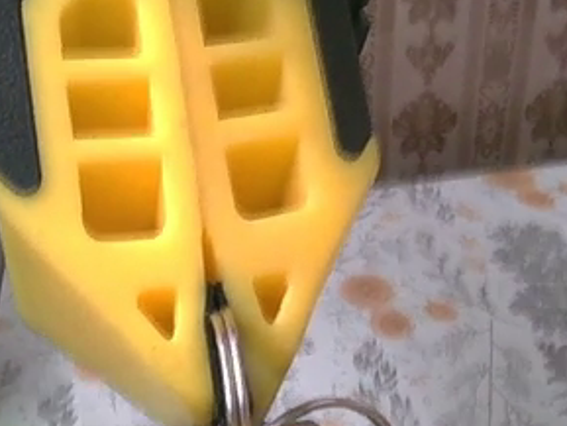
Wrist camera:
**depth of the point at (407, 53)
Use mm. Answer in JSON.**
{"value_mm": 735}

**Which object, the point at (59, 116) or the point at (63, 373), has more distance to the camera? Answer in JSON.**
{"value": "point at (63, 373)"}

**What's the distance from my viewpoint to the point at (342, 95) (mm)? Answer in JSON.**
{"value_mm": 106}

**What's the z-distance of the point at (163, 128) from the camera (mm)? Answer in JSON.**
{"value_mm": 97}

